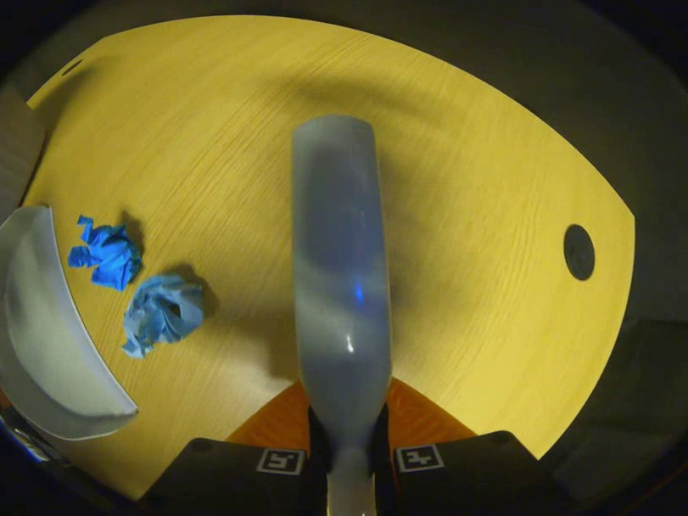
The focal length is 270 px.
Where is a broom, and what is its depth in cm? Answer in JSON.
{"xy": [340, 293], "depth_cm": 9.1}
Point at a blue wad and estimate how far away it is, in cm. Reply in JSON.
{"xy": [107, 254], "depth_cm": 13.0}
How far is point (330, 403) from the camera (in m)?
0.091
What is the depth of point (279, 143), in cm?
17.4
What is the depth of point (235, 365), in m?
0.165
